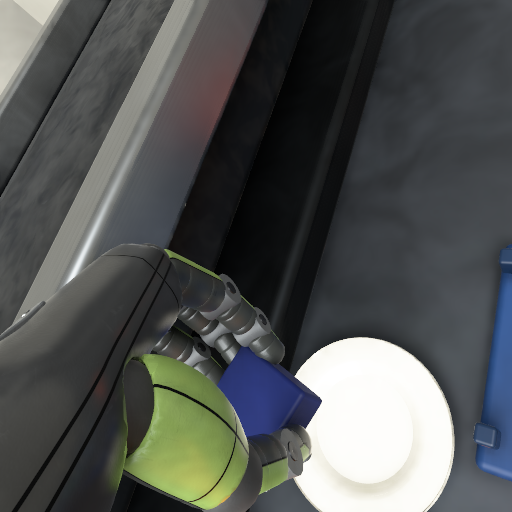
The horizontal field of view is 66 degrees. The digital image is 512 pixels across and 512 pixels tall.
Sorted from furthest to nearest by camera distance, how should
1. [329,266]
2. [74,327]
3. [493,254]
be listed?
[329,266], [493,254], [74,327]

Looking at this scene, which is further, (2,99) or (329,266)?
(2,99)

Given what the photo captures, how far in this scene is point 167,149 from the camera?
0.23m

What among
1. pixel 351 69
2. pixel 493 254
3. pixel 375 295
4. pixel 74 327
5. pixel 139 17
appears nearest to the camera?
pixel 74 327

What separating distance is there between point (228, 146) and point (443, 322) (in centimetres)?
21.1

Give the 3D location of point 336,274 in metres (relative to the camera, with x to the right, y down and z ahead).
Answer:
(0.064, 0.015, 0.314)

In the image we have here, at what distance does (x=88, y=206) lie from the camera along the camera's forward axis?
20.5cm

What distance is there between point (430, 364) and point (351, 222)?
128mm

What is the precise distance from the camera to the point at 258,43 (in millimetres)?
353

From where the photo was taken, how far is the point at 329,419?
264 millimetres

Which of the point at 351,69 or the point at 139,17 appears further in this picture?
the point at 139,17

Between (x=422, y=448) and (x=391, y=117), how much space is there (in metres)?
0.26

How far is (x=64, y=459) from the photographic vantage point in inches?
2.69

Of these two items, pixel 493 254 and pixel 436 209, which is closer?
pixel 493 254

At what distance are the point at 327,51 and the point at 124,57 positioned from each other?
0.22 m

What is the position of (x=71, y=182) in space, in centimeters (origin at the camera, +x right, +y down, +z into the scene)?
(-17.4, -6.9, 37.2)

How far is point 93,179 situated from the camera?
216 millimetres

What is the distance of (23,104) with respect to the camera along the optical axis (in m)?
0.50

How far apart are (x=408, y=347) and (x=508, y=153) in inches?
5.95

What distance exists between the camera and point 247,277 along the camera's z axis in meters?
0.31

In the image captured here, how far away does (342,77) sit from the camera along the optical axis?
0.35 metres

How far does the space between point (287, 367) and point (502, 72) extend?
27.7cm

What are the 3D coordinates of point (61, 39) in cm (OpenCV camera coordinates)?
(-26.1, -29.0, 53.0)
